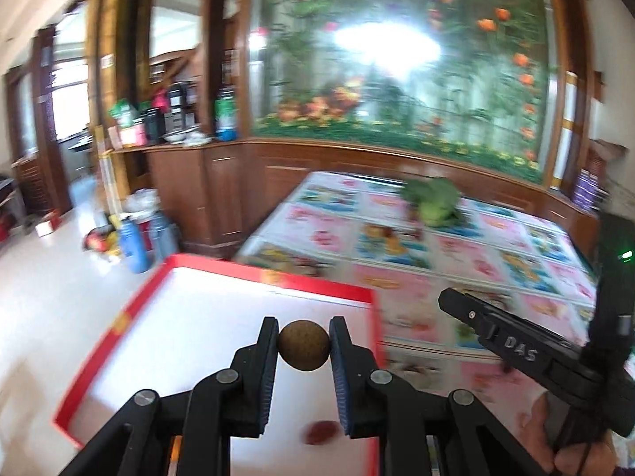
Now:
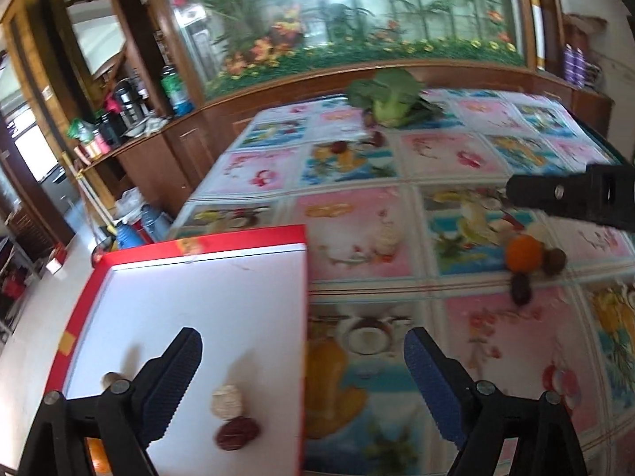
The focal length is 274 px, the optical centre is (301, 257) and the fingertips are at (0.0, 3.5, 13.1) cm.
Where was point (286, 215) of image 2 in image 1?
[345, 276]
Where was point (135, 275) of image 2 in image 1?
[202, 283]
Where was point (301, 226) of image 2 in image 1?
[369, 291]
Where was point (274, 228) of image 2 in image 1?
[346, 286]
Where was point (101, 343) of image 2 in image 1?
[161, 333]
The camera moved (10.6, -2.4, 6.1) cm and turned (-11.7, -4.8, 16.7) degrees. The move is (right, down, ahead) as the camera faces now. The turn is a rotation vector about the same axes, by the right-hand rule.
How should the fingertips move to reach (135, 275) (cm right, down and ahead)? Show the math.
Same point in image 1: (202, 283)
Lens distortion: too large to triangulate
Depth: about 27.8 cm
Right of the camera: about -19.6 cm
Down from the camera: about 2.1 cm
From the fingertips = (right, down, depth) - fingertips = (-19.6, 2.1, 27.8) - (0.0, 3.5, 13.1) = (-19.6, -1.4, 14.7) cm
Would closing now pinch that exact spot? no
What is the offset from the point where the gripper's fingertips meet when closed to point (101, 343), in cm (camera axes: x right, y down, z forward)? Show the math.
Same point in image 1: (161, 333)
Lens distortion: too large to triangulate
Depth: about 21.8 cm
Right of the camera: about -20.9 cm
Down from the camera: about 9.0 cm
From the fingertips = (right, down, depth) - fingertips = (-20.9, 9.0, 21.8) - (0.0, 3.5, 13.1) = (-20.9, 5.5, 8.7) cm
Would closing now pinch that exact spot? no
